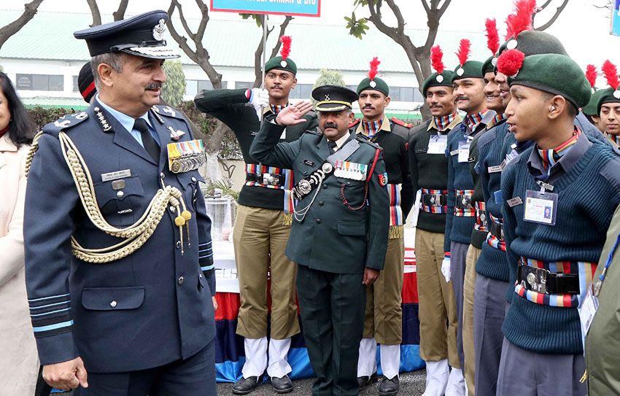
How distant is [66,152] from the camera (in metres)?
2.25

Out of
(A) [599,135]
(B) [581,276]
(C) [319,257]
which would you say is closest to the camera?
(B) [581,276]

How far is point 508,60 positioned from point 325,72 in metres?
39.1

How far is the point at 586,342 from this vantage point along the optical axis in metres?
1.71

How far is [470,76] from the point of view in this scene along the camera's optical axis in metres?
4.37

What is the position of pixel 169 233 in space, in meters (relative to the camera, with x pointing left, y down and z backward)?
(0.55, 0.14, -2.42)

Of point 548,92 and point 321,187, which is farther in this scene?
point 321,187

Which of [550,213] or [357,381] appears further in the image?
[357,381]

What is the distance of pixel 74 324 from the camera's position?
92.5 inches

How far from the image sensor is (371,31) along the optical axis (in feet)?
184

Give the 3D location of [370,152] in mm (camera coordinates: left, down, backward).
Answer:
(-428, -318, -4344)

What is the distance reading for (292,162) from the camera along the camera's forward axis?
4.57 meters

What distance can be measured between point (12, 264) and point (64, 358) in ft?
3.24

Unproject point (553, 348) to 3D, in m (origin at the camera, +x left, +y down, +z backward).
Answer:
(-0.95, 0.59, -2.41)

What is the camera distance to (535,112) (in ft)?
8.25

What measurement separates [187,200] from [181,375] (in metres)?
0.70

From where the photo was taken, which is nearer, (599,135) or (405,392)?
(599,135)

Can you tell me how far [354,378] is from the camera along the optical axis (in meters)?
4.32

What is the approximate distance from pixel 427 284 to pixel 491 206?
1.44 m

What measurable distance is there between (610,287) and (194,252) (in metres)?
1.57

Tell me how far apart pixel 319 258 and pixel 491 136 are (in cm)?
142

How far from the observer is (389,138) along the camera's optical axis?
5137mm

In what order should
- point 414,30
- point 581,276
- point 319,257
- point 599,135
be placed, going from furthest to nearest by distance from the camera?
point 414,30 → point 319,257 → point 599,135 → point 581,276
